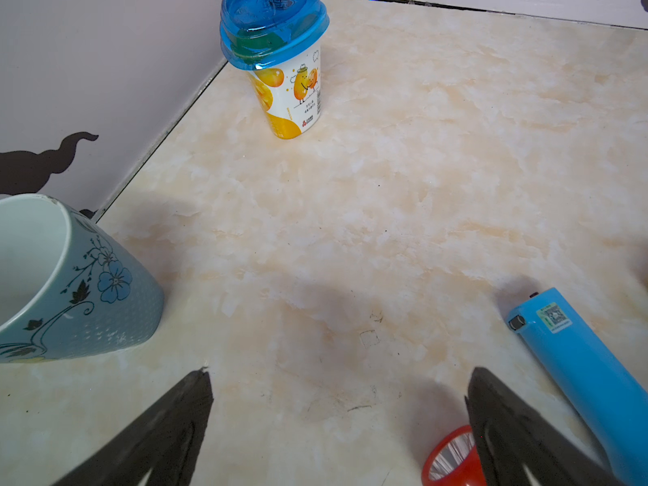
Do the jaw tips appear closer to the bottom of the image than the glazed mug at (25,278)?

Yes.

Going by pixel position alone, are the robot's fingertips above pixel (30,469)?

Yes.

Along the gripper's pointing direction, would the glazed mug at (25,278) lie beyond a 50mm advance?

Yes.

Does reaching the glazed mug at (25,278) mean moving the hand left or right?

left

